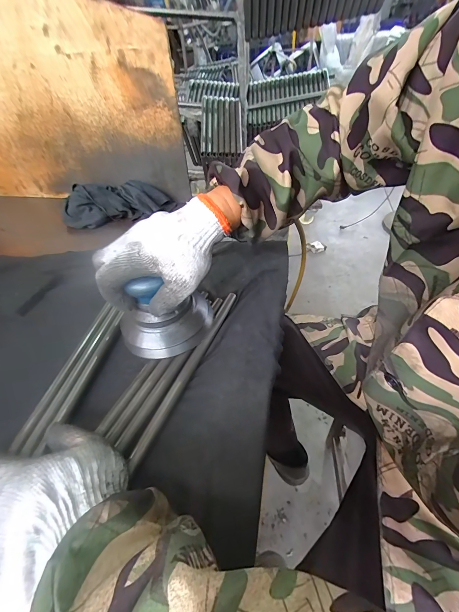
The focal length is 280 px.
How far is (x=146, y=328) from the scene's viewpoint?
1.097 feet

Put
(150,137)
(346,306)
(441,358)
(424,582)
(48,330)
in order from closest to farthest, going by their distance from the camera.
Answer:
(441,358) → (424,582) → (48,330) → (150,137) → (346,306)

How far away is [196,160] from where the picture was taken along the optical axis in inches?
71.05

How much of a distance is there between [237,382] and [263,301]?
13.8cm

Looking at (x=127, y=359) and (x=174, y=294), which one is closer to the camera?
(x=174, y=294)

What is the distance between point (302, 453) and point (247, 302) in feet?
1.642

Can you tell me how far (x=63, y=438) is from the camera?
25.5 cm

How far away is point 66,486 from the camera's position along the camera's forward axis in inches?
8.15

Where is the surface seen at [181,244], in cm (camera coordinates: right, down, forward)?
(-4.8, -6.2, 28.3)

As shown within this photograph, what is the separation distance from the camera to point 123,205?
60.4 cm

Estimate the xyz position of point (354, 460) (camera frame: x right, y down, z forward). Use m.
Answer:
(0.259, 0.321, 0.586)

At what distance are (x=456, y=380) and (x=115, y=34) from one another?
681 mm

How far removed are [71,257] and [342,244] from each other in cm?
155.0

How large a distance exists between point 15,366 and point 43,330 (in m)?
0.065

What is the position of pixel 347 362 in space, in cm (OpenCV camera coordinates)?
(18.3, 8.8, 43.8)

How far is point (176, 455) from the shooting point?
0.269 metres

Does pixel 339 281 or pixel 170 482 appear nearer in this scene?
pixel 170 482

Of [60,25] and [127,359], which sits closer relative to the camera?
[127,359]

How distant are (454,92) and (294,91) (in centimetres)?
191.0

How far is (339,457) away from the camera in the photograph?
0.782 m

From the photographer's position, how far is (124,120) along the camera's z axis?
0.561 m

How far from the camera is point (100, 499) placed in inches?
7.87

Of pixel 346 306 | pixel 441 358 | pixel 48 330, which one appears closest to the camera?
pixel 441 358
